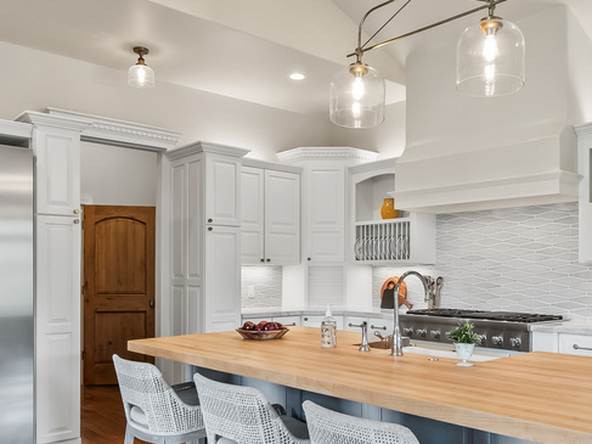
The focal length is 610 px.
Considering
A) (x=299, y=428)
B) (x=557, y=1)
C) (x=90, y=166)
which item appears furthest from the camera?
(x=90, y=166)

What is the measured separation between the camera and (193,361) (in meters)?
2.64

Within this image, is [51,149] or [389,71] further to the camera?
[389,71]

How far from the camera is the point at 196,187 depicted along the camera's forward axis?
543cm

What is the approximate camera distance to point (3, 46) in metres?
4.82

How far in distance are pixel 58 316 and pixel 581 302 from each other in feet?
12.4

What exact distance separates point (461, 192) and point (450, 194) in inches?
4.3

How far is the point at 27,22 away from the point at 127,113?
45.4 inches

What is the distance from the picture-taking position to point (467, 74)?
89.8 inches

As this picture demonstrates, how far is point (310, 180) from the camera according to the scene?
6.12 m

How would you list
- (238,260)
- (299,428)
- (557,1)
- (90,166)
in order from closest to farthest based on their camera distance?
(299,428) < (557,1) < (238,260) < (90,166)

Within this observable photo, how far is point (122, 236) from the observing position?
23.3 ft

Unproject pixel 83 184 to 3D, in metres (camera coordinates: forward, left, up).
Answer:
(7.01, 2.30, 0.38)

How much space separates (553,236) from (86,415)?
4.35 metres

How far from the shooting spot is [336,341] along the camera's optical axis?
297 cm

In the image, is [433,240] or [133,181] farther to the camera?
[133,181]

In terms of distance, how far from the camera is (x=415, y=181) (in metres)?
5.05

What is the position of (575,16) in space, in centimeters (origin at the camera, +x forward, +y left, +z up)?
(434, -199, 145)

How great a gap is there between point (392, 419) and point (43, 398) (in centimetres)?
292

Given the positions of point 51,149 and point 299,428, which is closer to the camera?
point 299,428

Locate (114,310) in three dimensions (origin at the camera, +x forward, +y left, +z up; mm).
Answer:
(6978, 2009, -1018)

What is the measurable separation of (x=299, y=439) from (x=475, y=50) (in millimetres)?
1543

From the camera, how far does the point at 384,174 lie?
229 inches
